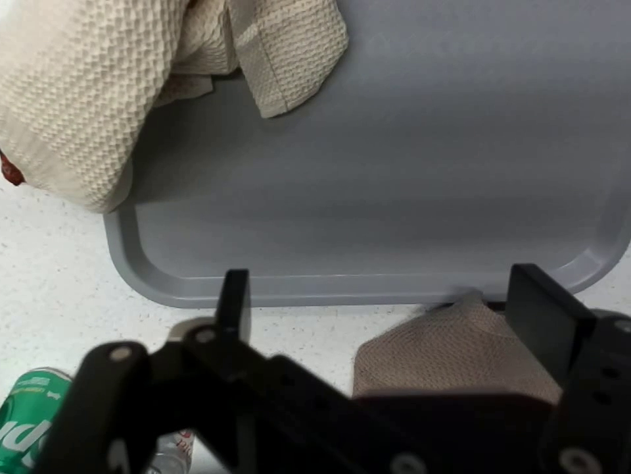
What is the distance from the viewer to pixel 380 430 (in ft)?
0.25

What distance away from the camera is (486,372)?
1.289ft

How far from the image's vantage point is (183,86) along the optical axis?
303 mm

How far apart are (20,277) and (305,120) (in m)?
0.26

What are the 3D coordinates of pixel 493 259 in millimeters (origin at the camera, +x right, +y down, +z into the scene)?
(151, 19, 420)

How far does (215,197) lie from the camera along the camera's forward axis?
14.22 inches

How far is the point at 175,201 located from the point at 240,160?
60 mm

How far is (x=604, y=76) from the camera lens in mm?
351

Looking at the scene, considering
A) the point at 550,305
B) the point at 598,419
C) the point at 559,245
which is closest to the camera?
the point at 598,419

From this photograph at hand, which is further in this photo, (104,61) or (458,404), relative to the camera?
(104,61)

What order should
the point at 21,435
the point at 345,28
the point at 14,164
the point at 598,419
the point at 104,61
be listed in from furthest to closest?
the point at 21,435 > the point at 14,164 > the point at 345,28 > the point at 104,61 > the point at 598,419

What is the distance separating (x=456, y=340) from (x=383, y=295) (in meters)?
0.07

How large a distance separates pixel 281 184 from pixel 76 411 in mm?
286

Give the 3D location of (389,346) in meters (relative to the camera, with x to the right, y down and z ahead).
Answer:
(0.064, 0.096, 0.428)

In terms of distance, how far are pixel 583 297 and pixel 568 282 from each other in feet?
0.14

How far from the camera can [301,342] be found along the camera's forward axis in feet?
1.46

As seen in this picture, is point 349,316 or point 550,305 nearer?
point 550,305

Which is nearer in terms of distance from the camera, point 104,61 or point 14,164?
point 104,61

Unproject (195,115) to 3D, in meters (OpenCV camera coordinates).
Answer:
(-0.084, -0.084, 0.329)

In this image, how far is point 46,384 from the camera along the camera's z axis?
40.9cm

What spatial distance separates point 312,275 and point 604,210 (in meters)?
0.24

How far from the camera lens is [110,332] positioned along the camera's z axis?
0.41 meters

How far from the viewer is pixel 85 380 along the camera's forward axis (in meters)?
0.10
